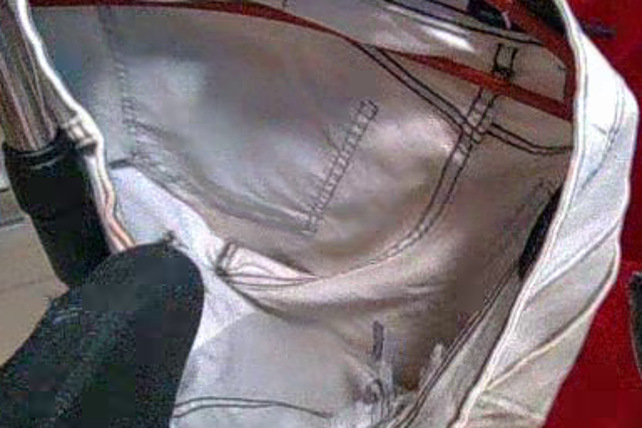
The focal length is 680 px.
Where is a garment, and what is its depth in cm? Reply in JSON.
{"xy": [400, 231], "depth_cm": 39.8}
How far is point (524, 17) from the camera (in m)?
0.278
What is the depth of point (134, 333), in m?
0.078
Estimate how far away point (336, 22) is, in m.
0.325
